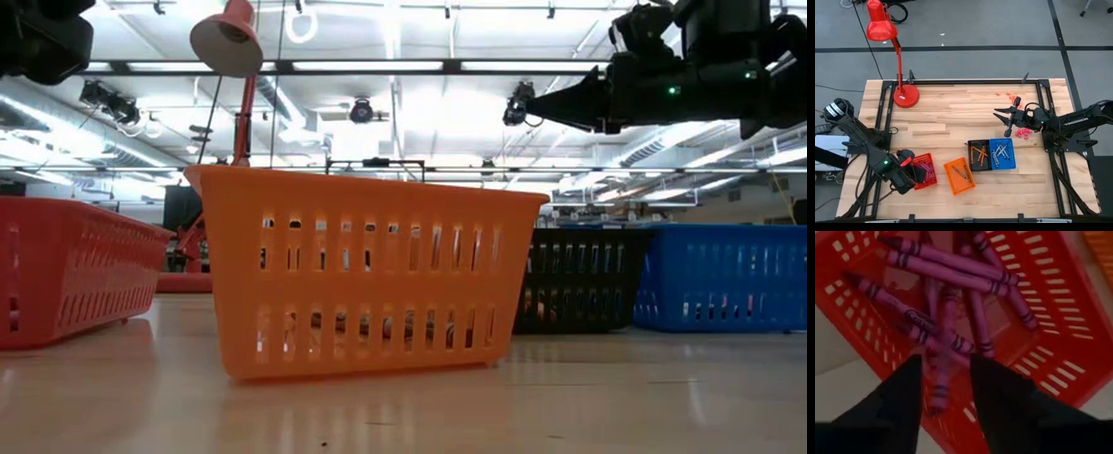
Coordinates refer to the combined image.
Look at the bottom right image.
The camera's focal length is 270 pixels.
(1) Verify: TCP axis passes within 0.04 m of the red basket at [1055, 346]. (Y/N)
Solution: N
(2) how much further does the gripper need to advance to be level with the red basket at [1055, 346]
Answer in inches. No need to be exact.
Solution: 3 in
